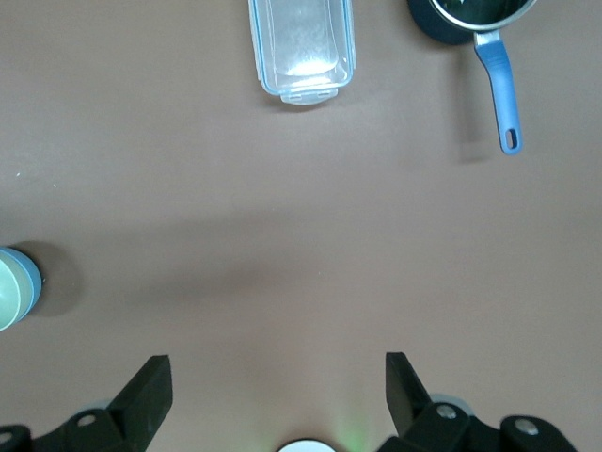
Depth reading at the green bowl @ x=7, y=288?

around 55.0 centimeters

Depth reading at the blue bowl @ x=34, y=274?

around 58.2 centimeters

Depth reading at the point at x=4, y=312?

around 55.8 centimeters

Depth reading at the point at x=86, y=258?

around 62.3 centimeters

Depth reading at the point at x=205, y=386?

around 67.4 centimeters

Depth reading at the point at x=569, y=223?

around 63.2 centimeters

Give me the depth of the point at x=37, y=147.

around 58.5 centimeters

